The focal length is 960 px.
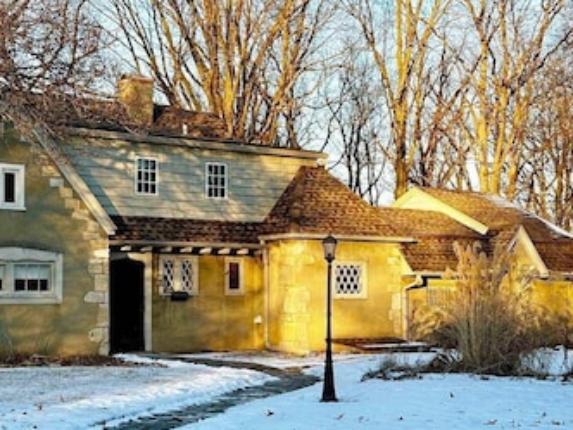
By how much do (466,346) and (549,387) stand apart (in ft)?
7.66

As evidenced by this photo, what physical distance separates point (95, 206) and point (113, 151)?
3057 mm

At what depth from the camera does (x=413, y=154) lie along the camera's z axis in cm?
3923

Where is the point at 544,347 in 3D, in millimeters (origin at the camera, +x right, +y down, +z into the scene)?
(5098, 2647, 19457)

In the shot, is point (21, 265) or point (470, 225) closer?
point (21, 265)

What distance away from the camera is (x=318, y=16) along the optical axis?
1478 inches

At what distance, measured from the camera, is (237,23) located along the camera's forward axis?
3601 centimetres

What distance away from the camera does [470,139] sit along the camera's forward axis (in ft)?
136

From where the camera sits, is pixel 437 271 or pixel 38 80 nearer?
pixel 38 80

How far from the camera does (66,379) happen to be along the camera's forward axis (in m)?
17.9

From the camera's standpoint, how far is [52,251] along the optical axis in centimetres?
2178

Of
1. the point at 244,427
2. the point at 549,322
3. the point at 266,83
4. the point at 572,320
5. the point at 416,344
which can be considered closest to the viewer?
the point at 244,427

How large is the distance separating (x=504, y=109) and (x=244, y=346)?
17639 millimetres

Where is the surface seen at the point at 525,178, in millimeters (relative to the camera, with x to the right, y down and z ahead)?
(10957, -1644, 45444)

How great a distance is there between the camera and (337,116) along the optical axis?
46820 mm

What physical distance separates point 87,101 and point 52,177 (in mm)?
3890

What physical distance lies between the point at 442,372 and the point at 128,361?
24.2 feet

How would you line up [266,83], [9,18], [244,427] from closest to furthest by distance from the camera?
[244,427] < [9,18] < [266,83]

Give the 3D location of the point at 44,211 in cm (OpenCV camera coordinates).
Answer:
(-558, -9, 2175)

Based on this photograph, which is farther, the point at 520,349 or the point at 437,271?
the point at 437,271

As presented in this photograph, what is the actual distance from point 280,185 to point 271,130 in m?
10.2

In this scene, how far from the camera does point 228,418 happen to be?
42.7 feet

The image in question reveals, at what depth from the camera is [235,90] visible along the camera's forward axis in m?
36.4
